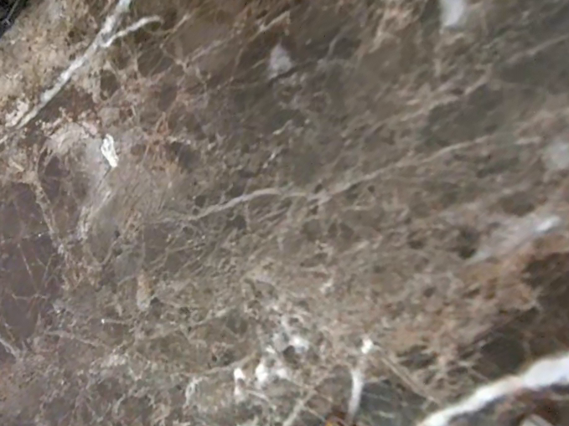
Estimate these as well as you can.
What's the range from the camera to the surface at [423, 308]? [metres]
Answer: 0.155 m
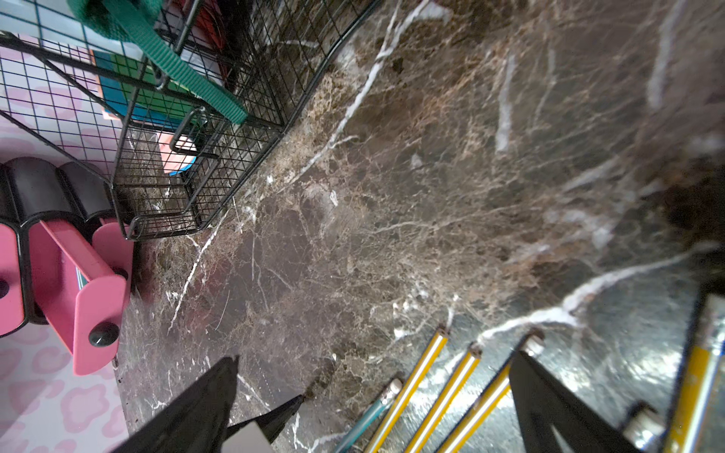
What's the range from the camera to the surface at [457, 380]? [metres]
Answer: 0.152 m
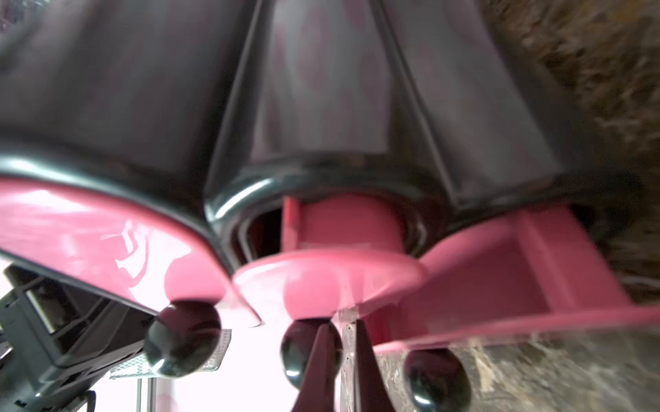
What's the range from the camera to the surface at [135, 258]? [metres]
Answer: 0.067 m
